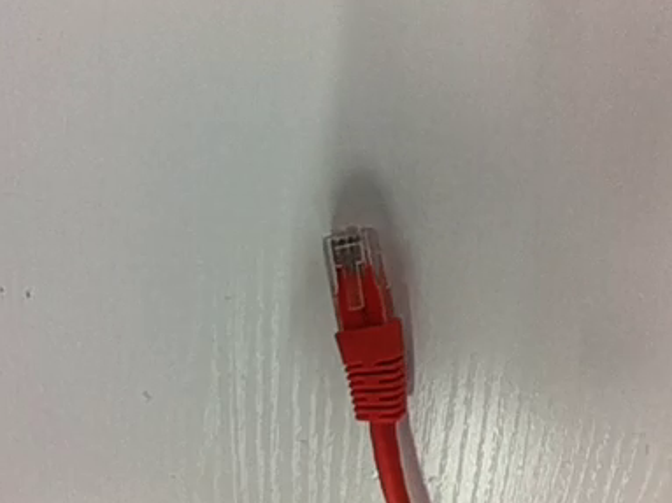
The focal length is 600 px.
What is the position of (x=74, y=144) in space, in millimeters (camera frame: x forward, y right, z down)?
(163, -76, -31)

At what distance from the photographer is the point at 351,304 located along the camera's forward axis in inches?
5.25

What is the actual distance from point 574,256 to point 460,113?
3.9 centimetres

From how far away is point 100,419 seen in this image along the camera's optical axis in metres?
0.177

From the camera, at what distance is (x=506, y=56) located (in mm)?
120

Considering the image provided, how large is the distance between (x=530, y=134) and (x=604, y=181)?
19 millimetres

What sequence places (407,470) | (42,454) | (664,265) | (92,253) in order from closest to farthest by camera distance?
(664,265) < (407,470) < (92,253) < (42,454)

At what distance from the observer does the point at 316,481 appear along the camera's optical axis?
15.3cm

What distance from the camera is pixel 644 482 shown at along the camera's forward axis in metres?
0.123

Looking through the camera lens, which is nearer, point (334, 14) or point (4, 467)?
point (334, 14)

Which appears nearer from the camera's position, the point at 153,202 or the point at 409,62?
the point at 409,62

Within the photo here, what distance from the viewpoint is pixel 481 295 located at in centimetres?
13.0

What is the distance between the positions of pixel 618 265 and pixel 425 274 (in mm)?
43

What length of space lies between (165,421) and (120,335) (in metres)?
0.028

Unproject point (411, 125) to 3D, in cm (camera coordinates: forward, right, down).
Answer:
(12.9, 1.6, -2.8)

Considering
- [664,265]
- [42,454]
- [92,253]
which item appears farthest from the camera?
[42,454]

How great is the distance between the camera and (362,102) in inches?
5.21

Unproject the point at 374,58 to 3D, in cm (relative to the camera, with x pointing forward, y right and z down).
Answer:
(13.0, 0.8, -4.3)

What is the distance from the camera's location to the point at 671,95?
109 millimetres

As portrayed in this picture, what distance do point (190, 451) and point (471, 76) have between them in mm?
127

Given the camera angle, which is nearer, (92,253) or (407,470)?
(407,470)

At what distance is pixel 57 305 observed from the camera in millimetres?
176

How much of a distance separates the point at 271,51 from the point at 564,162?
0.236ft
